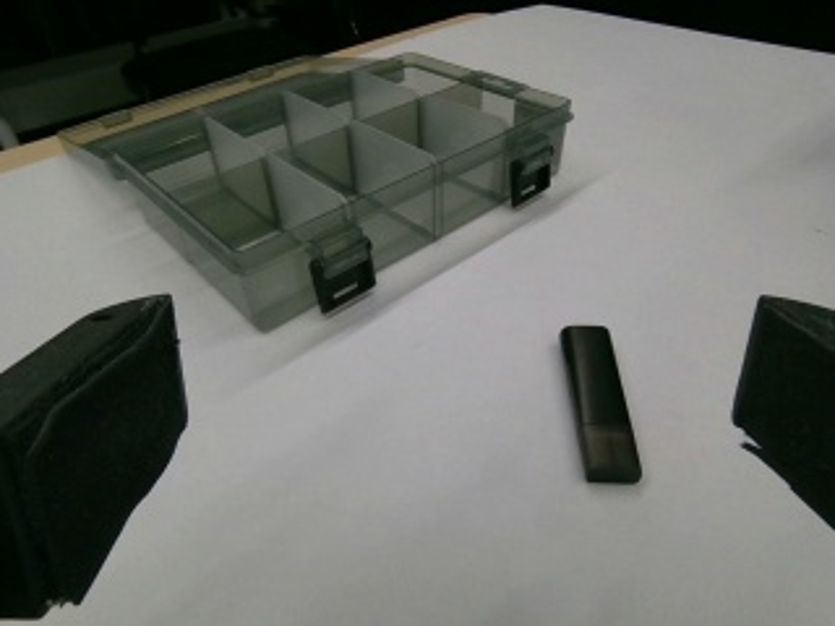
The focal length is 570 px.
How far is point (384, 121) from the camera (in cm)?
29.6
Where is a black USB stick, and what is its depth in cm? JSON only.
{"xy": [601, 423], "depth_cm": 17.6}
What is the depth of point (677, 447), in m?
0.178
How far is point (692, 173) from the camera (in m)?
0.315
